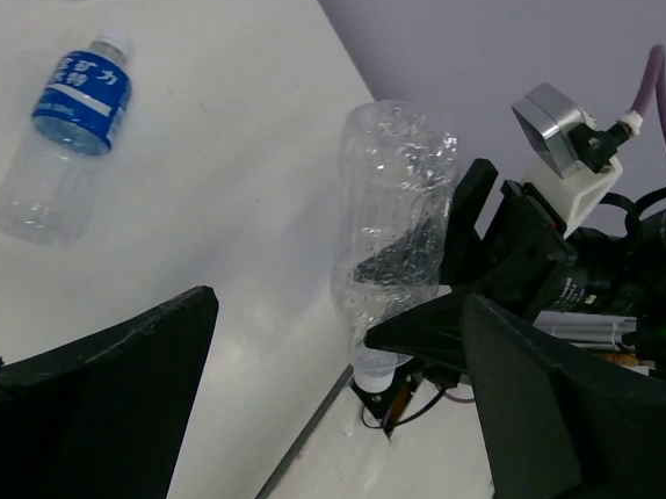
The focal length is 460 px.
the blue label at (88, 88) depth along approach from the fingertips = 25.2 cm
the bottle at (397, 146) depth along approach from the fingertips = 9.7 cm
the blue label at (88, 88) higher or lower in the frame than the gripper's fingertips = higher
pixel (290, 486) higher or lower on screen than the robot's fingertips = lower
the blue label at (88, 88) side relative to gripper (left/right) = left
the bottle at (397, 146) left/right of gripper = right
